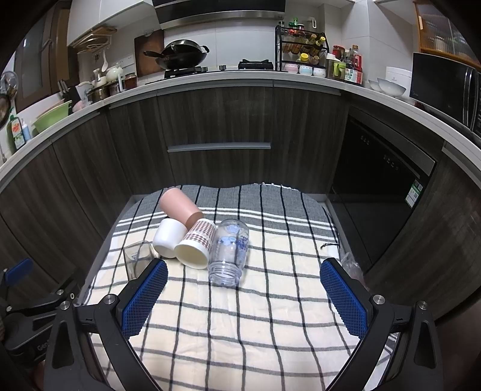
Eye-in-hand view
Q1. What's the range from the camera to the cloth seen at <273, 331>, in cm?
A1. Somewhere near 25.7 centimetres.

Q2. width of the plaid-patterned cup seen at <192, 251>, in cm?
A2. I'd put it at 5.6 centimetres.

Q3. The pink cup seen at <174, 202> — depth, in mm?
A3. 419 millimetres from the camera.

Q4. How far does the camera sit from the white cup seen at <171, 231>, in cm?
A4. 35.7 centimetres, roughly.

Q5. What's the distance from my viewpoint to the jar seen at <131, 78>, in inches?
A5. About 38.0 inches.

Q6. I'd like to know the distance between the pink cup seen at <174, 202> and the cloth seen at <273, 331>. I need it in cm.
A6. I'd say 34.7 centimetres.

